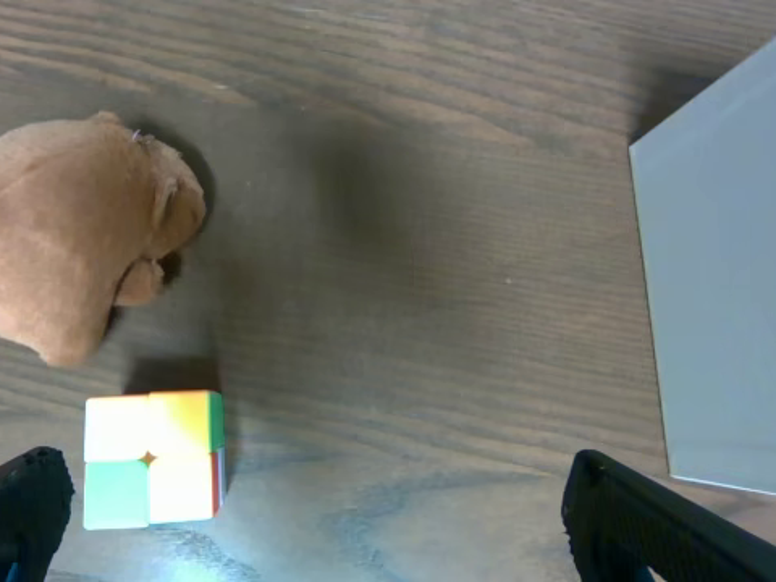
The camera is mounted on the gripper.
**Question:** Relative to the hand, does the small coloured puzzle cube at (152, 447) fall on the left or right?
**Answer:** Left.

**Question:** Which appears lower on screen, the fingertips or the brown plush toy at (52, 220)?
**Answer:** The fingertips.

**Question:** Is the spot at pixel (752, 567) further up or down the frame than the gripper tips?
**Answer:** Down.

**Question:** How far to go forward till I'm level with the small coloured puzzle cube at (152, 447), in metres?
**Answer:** 0.086 m.

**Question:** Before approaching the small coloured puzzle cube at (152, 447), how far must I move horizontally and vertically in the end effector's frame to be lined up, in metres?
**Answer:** 0.061 m to the left / 0.072 m down.

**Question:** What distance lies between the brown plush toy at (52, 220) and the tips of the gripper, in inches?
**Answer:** 5.7 in.

